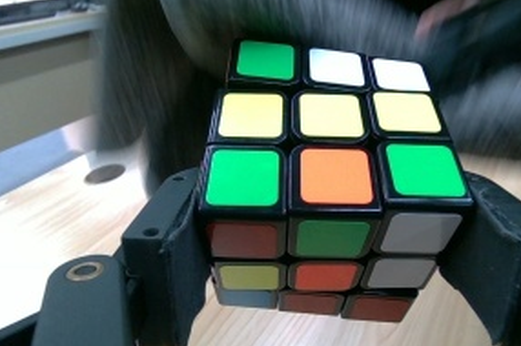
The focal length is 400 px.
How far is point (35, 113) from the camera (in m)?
1.552
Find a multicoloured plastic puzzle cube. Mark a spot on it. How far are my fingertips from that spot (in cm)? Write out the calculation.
Where the fingertips would meet: at (318, 196), depth ≈ 11.2 cm
Multicoloured plastic puzzle cube: at (336, 203), depth ≈ 8.2 cm
Forward = object depth − fingertip depth = 8.2 − 11.2 = -3.0 cm
Right of the fingertips ≈ 0.1 cm
Down from the fingertips ≈ 0.1 cm
Total distance = √(forward² + right² + down²) = √((-3.0)² + 0.1² + 0.1²) = 3.0 cm
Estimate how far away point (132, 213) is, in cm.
41.4
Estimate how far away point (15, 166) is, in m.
1.924
